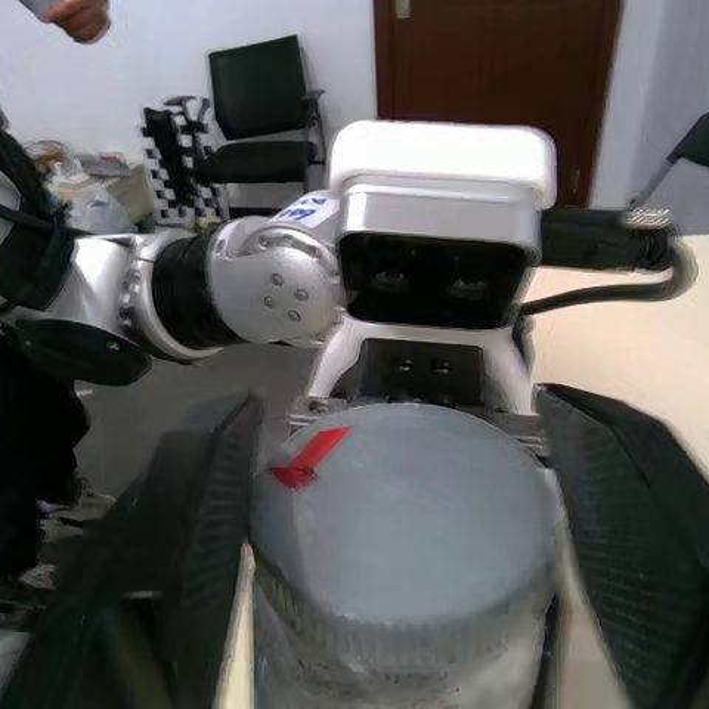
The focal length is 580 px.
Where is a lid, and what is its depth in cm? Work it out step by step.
Pixel: (405, 533)
Edge pixels: (253, 532), (554, 532)
Size in pixels = 554 - 253 = 301 px
Actual size ≈ 4.3 cm
Depth = focal length × actual size / size in pixels = 580 × 4.3 / 301 = 8.3 cm
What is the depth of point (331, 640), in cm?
7.4
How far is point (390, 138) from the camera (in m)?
0.12
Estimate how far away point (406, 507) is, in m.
0.08
